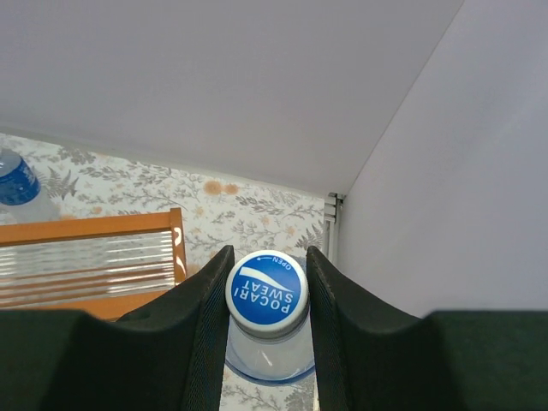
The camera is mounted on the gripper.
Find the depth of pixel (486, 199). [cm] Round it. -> It's 32 cm away.
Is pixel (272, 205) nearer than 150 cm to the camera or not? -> Yes.
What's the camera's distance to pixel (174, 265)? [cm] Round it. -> It's roughly 31 cm from the lens.
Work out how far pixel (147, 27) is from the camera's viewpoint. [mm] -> Close to 530 mm.
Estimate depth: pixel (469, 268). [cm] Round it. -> The camera is 32 cm from pixel (469, 268).
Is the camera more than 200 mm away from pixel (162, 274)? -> Yes.
